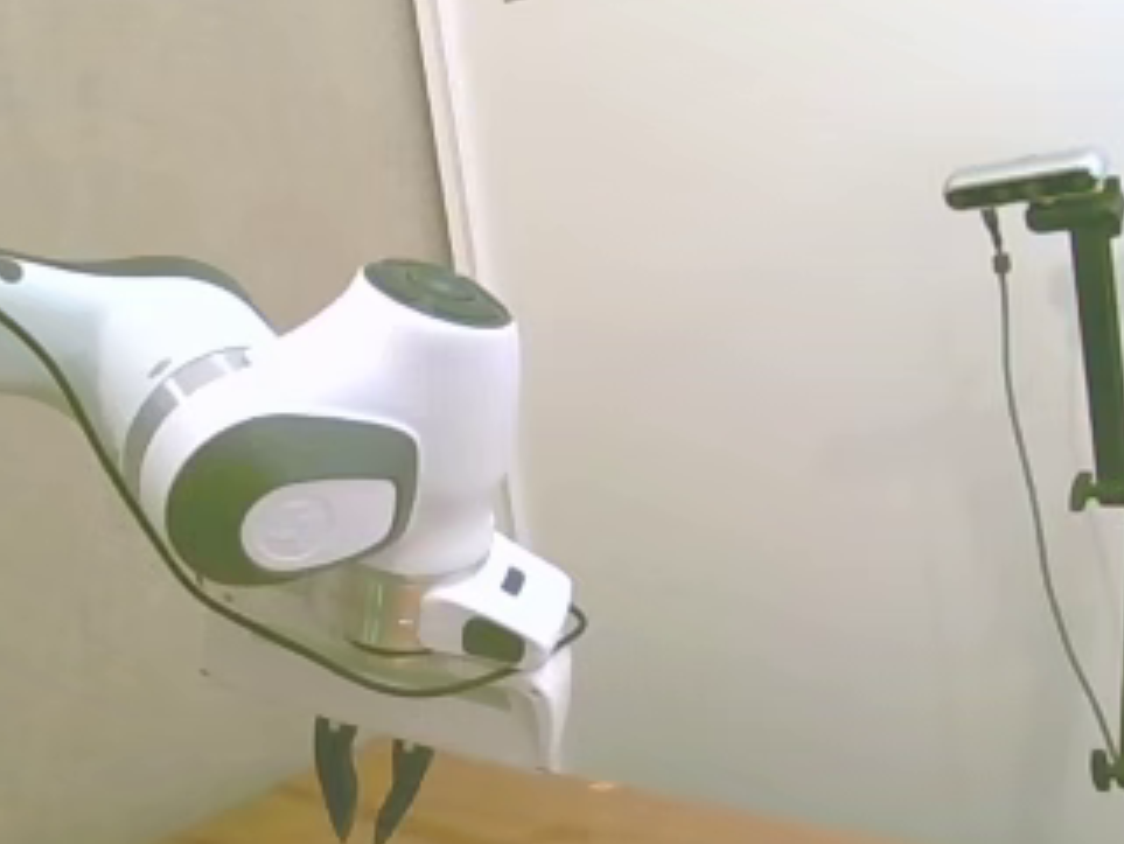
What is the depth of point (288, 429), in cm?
55.7
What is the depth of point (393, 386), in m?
0.58
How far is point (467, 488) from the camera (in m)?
0.63
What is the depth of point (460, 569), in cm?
66.0
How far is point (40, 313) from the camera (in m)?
0.59
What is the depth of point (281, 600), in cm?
70.1
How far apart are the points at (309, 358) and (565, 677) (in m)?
0.22
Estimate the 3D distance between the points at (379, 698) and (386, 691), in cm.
0.7
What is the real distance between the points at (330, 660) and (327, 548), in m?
0.14
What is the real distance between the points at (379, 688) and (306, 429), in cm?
19.7
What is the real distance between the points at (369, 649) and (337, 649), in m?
0.03
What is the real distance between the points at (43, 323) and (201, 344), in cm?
7.1
